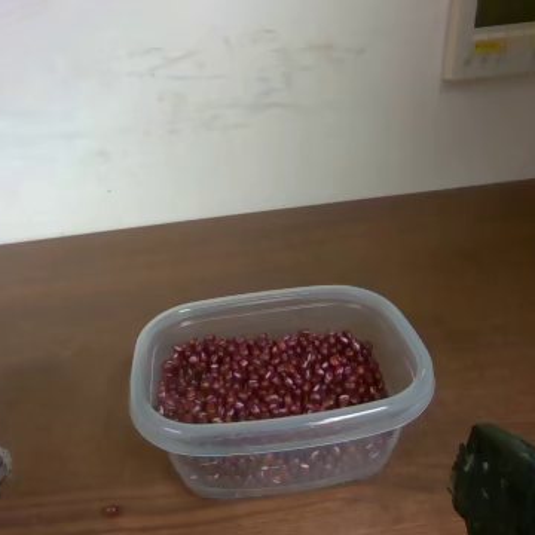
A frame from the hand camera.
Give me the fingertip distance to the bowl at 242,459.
around 15.9 cm
